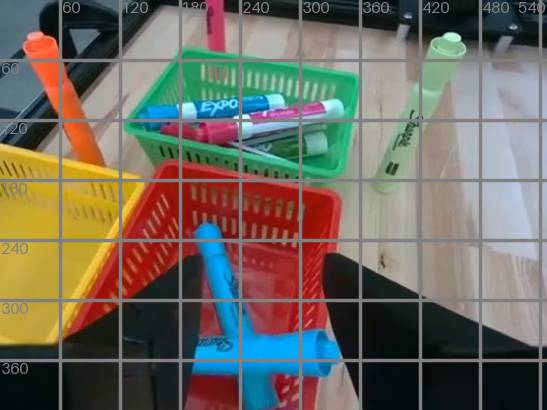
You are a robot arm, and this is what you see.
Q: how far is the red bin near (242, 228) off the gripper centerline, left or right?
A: 0.4 cm to the left
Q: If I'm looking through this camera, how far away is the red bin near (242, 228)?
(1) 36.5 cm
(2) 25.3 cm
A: 2
